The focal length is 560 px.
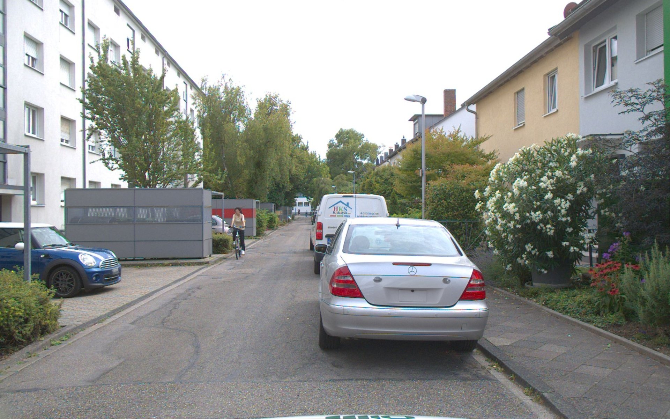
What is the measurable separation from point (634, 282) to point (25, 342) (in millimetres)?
6872

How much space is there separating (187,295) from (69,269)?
246 centimetres

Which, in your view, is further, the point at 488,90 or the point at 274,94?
the point at 274,94

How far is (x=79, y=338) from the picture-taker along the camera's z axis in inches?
283

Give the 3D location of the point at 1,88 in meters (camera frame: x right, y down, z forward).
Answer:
(-13.24, -4.37, 22.00)

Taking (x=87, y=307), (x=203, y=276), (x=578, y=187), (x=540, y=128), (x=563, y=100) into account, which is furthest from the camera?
(x=540, y=128)

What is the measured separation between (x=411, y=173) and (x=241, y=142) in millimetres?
29675

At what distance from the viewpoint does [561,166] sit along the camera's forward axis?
9.64 metres

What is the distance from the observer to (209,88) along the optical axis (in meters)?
49.9

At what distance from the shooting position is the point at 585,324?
7057mm

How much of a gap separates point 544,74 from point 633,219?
10.5 metres

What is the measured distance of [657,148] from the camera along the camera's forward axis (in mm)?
7822

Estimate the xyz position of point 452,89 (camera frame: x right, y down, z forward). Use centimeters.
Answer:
(778, -775, 3918)

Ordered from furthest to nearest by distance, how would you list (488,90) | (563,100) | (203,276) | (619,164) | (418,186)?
(488,90), (418,186), (563,100), (203,276), (619,164)

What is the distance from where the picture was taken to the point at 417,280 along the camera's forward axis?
5493 millimetres

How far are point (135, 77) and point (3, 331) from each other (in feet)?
57.2

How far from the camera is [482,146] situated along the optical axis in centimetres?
2386

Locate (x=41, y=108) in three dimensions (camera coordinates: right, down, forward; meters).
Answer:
(-13.23, -4.13, 24.95)

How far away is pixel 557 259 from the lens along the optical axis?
30.5ft

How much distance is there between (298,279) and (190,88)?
46.9 meters

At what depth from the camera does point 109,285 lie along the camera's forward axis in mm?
11556

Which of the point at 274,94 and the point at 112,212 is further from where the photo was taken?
the point at 274,94

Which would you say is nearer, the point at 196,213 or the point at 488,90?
the point at 196,213
